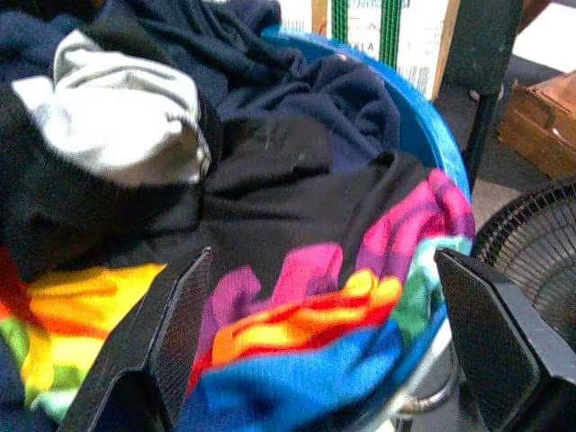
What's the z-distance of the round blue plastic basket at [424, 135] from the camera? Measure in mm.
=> 212
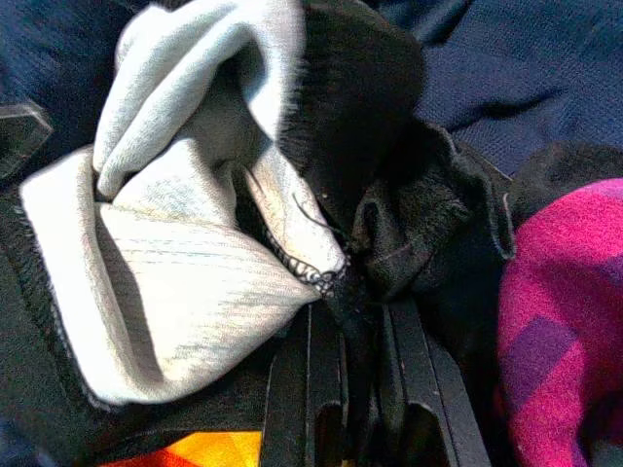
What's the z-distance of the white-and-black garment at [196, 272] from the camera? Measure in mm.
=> 67
